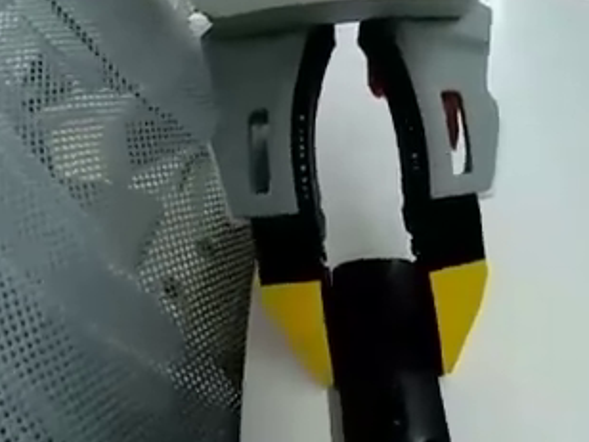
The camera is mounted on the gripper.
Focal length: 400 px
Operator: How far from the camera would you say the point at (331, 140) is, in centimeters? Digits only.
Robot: 25.6
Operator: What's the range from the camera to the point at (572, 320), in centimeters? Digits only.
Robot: 14.4
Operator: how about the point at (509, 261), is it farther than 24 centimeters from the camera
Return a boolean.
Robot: False
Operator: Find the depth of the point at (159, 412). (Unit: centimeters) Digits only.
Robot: 15.1
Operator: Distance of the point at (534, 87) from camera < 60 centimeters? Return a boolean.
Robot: True
